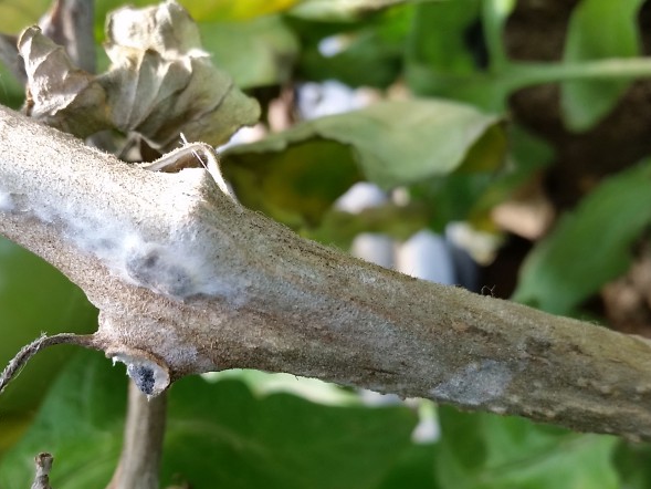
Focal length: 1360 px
When the green tomato leaf at (222, 455) and point (195, 99) are compared by camera distance, the farther is the green tomato leaf at (222, 455).
In this photo, of point (382, 366) and point (65, 4), the one closer to the camera is point (382, 366).
A straight line from the green tomato leaf at (222, 455) to point (38, 187) would be 10.0 centimetres long.
Seen from the camera, point (38, 187) lies at a depth of 15.7 centimetres.
A string stretched from point (382, 366) to point (195, 99) would measure 5.0 centimetres.
